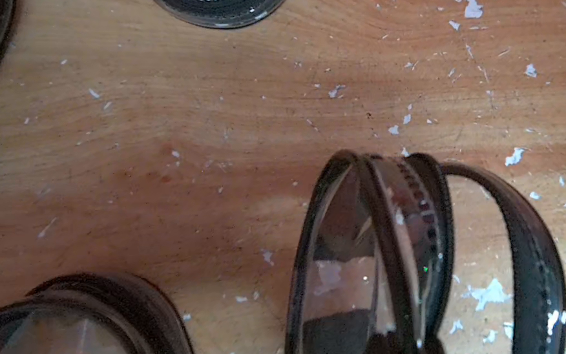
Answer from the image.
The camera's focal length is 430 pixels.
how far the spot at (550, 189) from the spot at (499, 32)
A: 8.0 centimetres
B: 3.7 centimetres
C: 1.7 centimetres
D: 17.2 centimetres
A
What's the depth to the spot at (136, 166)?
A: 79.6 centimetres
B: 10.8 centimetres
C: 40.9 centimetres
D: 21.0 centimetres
D
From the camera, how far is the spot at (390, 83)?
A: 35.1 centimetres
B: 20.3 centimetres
B
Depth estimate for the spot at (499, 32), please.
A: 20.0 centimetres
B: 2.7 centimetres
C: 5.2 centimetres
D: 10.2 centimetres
A
